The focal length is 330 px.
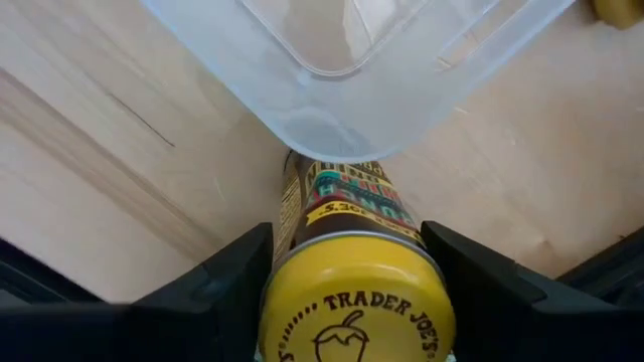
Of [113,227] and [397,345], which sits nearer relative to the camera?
[397,345]

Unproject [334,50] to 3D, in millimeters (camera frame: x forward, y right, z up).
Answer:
(154, 7, 62)

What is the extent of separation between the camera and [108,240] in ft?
0.665

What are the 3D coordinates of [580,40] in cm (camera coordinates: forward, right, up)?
(14.9, 11.9, 6.5)

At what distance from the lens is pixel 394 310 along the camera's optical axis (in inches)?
2.68

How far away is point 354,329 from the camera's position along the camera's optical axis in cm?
6.9

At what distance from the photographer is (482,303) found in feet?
0.242

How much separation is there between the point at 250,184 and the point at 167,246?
0.231 feet

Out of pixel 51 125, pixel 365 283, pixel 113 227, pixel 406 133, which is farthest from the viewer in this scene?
pixel 113 227

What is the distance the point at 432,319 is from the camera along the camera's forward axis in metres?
0.069

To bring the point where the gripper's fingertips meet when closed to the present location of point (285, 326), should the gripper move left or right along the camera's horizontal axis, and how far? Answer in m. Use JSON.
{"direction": "left", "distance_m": 0.018}

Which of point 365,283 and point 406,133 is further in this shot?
point 406,133

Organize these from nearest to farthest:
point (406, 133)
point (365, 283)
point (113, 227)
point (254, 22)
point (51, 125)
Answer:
point (365, 283)
point (406, 133)
point (254, 22)
point (51, 125)
point (113, 227)

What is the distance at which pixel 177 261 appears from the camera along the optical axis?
20.8 cm

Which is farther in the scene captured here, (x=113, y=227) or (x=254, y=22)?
(x=113, y=227)

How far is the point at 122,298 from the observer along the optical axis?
222mm

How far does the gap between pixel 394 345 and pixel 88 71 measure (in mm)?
182

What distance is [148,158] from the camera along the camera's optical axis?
0.179m

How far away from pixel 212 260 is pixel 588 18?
185mm

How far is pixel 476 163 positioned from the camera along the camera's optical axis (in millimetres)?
175

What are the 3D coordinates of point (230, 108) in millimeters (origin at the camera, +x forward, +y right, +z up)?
(166, -45, 37)

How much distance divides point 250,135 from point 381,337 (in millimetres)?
128

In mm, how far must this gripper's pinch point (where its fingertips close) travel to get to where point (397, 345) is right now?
42

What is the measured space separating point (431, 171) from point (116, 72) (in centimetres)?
16.8

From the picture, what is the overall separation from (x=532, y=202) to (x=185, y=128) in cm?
19.5

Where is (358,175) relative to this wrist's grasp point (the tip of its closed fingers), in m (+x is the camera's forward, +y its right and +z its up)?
(0.000, 0.002, 0.021)

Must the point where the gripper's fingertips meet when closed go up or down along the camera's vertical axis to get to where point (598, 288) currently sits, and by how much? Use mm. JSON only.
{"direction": "down", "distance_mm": 43}
